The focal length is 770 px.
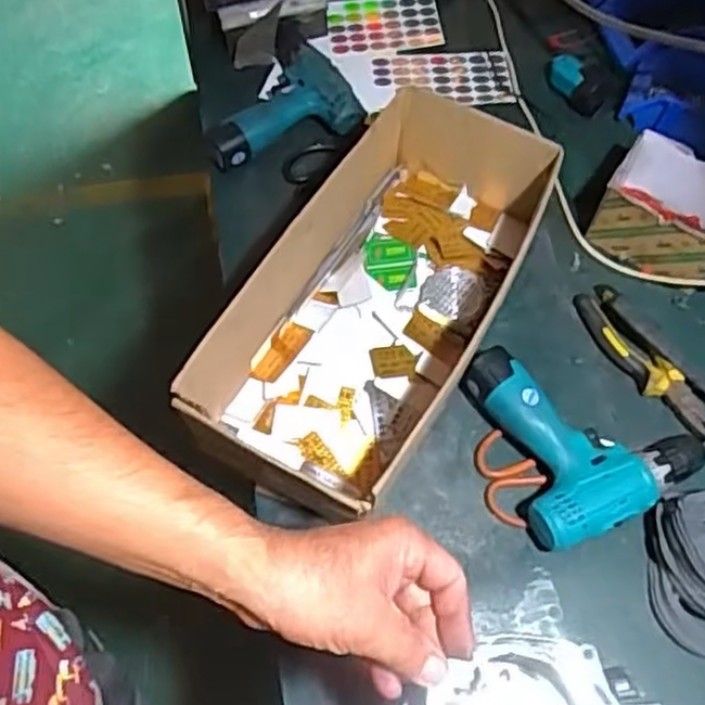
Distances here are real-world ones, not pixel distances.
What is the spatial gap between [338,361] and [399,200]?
217mm

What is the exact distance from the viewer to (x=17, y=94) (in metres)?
1.891

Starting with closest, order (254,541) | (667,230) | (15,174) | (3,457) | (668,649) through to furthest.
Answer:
(3,457), (254,541), (668,649), (667,230), (15,174)

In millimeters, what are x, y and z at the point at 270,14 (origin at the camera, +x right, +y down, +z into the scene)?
(-106, -439, 974)

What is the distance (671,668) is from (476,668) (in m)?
0.266

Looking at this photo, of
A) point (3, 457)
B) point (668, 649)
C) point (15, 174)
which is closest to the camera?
point (3, 457)

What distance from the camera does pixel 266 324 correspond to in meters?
0.771

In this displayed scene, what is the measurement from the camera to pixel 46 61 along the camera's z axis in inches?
74.35

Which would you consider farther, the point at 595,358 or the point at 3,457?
the point at 595,358

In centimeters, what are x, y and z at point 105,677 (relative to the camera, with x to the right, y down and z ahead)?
(-12.8, 16.8, 41.7)

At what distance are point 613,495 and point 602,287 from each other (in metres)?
0.258

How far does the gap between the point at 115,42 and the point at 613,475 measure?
173.3 centimetres

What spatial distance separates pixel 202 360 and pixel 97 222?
1174 mm

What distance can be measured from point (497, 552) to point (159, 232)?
1.159 meters

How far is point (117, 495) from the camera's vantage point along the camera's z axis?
0.405 m

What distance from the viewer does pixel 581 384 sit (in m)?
0.816

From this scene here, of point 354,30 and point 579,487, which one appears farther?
point 354,30

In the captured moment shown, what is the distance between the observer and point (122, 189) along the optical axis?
5.935 ft

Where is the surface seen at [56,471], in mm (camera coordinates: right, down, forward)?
(-148, 58, 394)

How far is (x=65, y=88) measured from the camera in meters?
1.873

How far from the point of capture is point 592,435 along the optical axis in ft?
2.462

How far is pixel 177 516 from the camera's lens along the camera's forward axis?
0.412 metres

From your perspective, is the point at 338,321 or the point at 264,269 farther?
the point at 338,321
